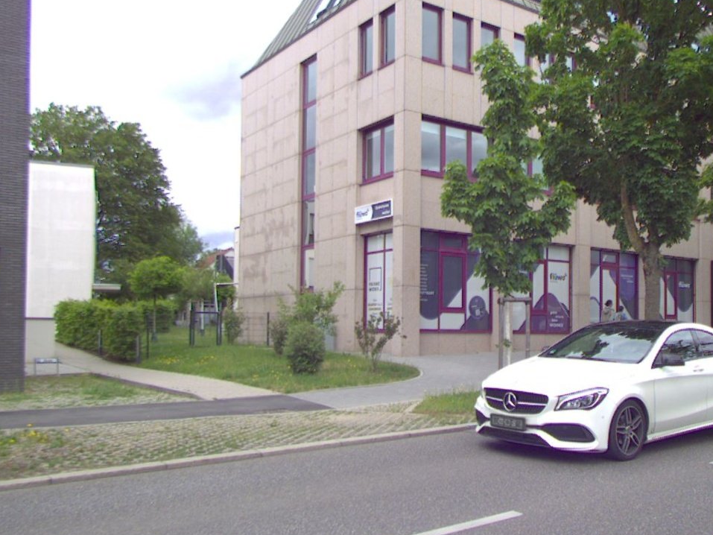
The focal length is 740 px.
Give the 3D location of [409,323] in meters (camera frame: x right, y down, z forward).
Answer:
(1.54, 1.57, 21.18)

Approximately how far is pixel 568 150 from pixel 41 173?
31.1 meters

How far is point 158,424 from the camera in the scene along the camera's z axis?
33.3 ft

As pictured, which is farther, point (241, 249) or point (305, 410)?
point (241, 249)

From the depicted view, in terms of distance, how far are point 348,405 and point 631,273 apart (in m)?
18.2

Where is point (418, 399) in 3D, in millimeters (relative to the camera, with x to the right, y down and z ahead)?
(1073, 2179, 12612)

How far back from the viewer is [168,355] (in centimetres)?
2383

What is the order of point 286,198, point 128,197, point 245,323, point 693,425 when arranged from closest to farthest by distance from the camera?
point 693,425
point 286,198
point 245,323
point 128,197

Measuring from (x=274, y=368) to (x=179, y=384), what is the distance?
107 inches

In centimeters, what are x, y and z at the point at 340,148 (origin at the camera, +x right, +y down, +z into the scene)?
(-49, -376, 2472)

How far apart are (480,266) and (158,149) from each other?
50.5 meters

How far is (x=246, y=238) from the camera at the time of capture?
102 ft

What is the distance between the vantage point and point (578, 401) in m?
7.43

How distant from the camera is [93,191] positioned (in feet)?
153

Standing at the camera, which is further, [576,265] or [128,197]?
[128,197]

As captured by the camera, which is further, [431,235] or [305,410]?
[431,235]

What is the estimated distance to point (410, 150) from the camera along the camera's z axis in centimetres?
2159

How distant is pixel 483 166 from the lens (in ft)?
40.8

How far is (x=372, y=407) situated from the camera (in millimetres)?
12130

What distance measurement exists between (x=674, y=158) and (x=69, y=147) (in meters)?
49.8

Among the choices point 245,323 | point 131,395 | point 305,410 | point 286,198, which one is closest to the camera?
point 305,410

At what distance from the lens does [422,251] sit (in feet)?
72.7

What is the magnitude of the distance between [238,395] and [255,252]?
1668 cm
